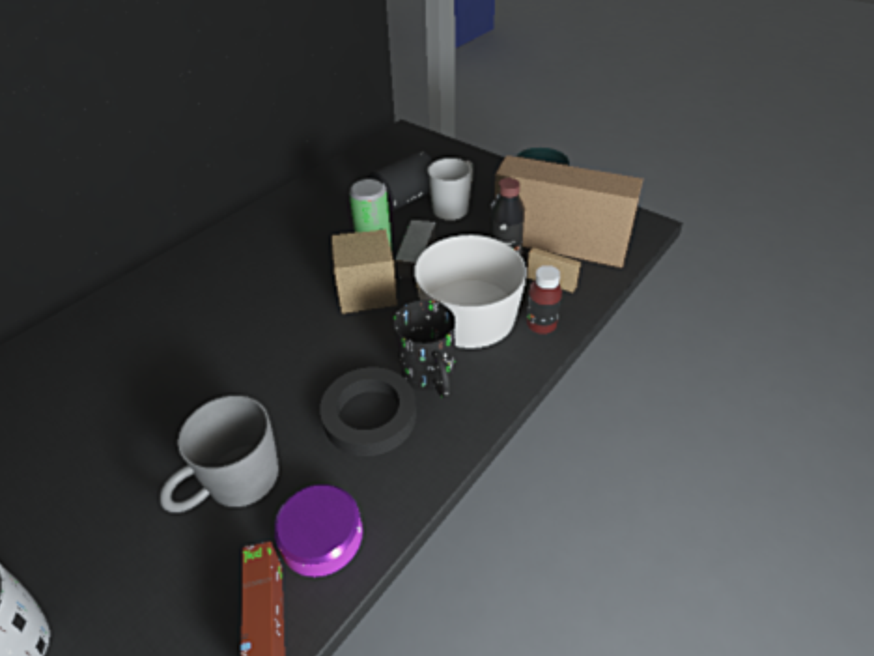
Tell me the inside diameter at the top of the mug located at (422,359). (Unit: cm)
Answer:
7
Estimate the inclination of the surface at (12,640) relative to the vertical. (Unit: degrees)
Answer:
3
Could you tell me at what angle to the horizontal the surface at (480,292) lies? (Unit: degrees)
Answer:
1
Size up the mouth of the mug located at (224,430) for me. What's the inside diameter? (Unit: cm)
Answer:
9
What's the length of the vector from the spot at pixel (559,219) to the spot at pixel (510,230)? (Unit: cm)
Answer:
9
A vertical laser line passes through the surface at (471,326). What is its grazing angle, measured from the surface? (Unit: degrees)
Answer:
7
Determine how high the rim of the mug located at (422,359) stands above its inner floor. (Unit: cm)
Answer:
8
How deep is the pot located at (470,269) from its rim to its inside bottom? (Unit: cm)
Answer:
8
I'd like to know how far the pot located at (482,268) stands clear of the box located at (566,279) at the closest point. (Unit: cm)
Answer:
5
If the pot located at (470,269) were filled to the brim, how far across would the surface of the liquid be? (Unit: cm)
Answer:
15
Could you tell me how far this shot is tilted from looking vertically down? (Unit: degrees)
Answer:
44
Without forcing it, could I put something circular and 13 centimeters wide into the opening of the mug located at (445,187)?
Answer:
Nope
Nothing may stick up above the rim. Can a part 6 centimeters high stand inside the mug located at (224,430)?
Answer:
Yep
